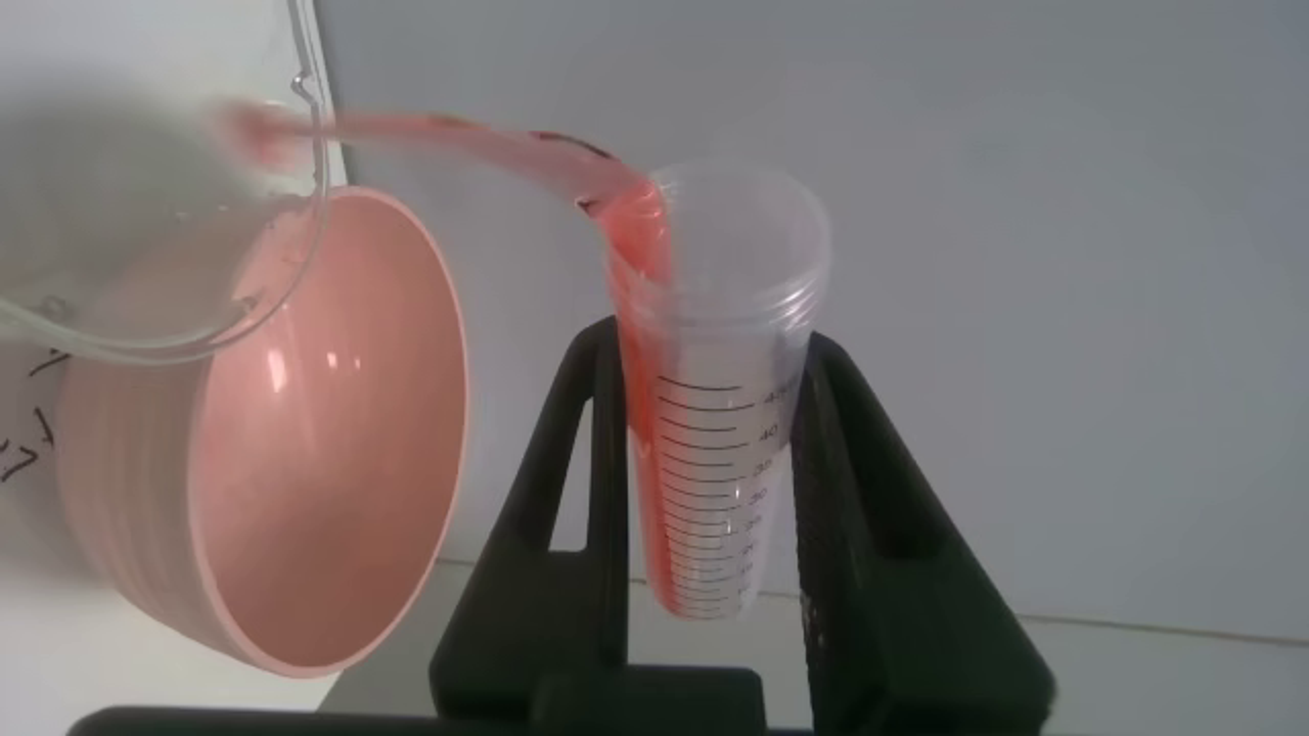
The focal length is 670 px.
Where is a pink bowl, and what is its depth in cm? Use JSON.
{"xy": [260, 458], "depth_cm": 23.4}
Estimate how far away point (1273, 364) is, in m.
0.30
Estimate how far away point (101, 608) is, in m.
0.20
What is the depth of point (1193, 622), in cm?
38.1
